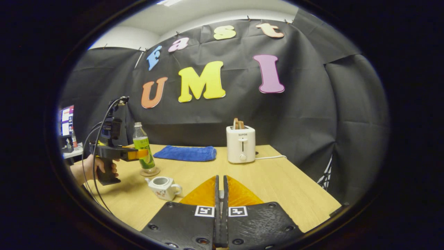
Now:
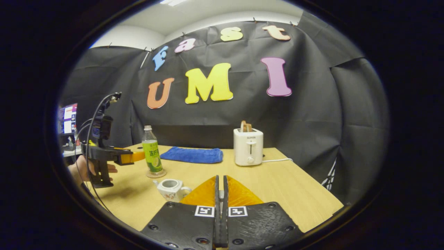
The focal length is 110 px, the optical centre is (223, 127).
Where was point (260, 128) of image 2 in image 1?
[253, 125]
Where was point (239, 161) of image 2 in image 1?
[232, 158]
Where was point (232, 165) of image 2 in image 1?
[225, 163]
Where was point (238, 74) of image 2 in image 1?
[230, 71]
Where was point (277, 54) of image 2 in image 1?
[270, 51]
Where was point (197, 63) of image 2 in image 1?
[190, 62]
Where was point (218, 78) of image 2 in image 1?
[210, 76]
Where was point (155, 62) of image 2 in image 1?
[149, 62]
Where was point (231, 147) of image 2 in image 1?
[225, 145]
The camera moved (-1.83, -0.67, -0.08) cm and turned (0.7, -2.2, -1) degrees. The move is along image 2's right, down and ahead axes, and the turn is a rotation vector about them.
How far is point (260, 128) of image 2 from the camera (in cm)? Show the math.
Same point in image 1: (253, 125)
Lens distortion: small
Without the rotation = (253, 125) rotated by (-0.7, 2.2, 1) degrees = (258, 127)
Parallax in x = 258 − 260 = -2 px, too small to triangulate
Depth by eye ≈ 64.3 cm
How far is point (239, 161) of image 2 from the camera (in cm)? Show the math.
Same point in image 1: (232, 158)
Lens distortion: too large to triangulate
Depth by eye ≈ 46.0 cm
